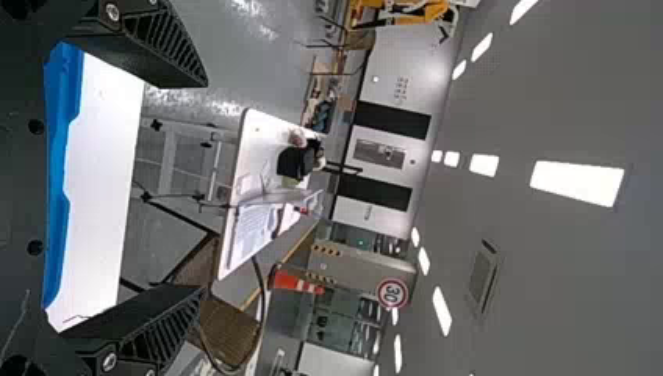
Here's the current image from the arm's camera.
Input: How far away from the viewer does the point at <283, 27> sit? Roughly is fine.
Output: 3.3m
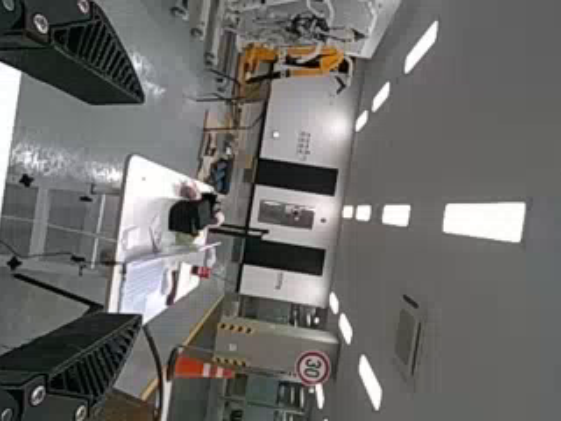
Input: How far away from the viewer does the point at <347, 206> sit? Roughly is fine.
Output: 8.9m
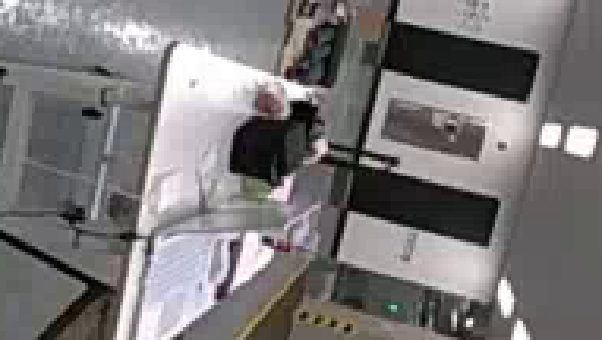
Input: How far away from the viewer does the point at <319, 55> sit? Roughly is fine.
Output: 5.3m
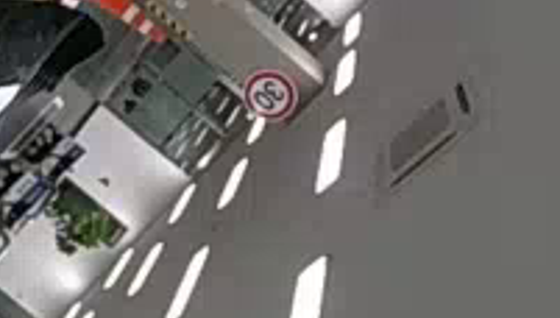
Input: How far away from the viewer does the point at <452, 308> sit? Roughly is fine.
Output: 2.8m
